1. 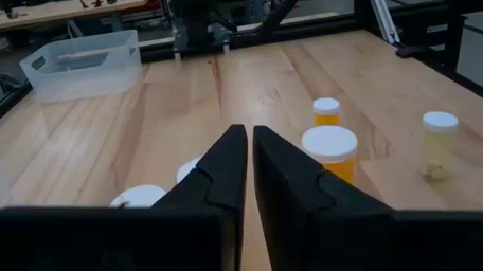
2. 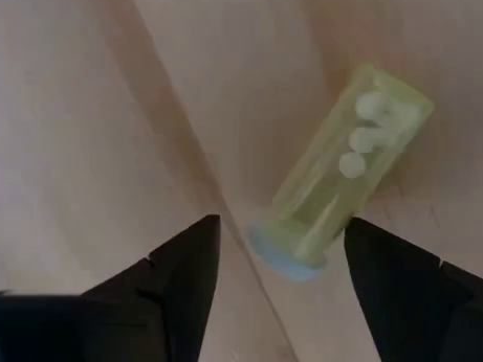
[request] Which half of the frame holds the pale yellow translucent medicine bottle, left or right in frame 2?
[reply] Right
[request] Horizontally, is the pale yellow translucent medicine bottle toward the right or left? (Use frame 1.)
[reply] Right
